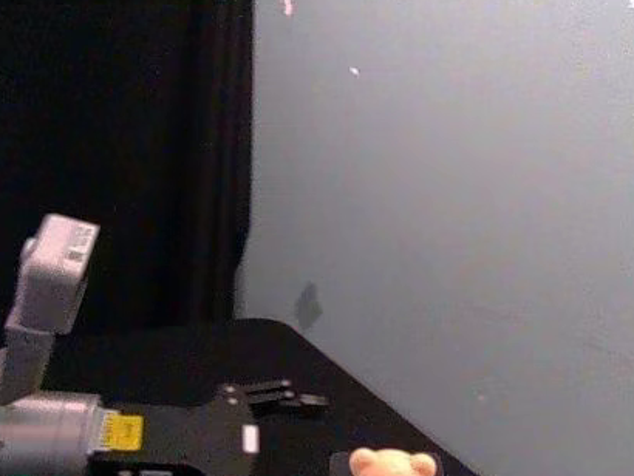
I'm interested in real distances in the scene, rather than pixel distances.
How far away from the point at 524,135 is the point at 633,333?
19.5 cm

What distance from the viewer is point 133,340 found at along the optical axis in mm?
815

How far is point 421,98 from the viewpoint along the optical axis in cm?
65.2

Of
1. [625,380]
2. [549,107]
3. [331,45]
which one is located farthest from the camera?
[331,45]

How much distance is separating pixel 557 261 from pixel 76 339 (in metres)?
0.60

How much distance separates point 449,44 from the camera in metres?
0.61

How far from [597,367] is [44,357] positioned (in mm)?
406

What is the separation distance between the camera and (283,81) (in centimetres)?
90.1

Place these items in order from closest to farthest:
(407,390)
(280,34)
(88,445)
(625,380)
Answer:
(88,445) → (625,380) → (407,390) → (280,34)

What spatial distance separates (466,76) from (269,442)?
16.40 inches

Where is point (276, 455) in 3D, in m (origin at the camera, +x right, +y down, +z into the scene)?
(-0.041, 0.216, 0.597)

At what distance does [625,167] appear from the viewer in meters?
0.46

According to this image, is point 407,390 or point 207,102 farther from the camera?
point 207,102

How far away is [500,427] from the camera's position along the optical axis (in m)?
0.57

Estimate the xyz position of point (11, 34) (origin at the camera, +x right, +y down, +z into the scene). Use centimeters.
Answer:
(-39.8, -26.5, 83.6)

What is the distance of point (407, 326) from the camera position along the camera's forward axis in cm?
68.5

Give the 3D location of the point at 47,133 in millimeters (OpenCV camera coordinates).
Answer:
(-376, -145, 885)

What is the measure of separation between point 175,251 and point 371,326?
0.42 meters

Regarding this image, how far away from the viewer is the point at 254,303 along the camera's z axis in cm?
101.8

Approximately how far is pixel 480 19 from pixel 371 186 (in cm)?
23.0

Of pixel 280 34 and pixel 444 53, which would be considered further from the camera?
pixel 280 34

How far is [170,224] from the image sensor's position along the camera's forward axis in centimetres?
100.8

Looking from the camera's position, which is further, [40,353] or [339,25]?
[339,25]
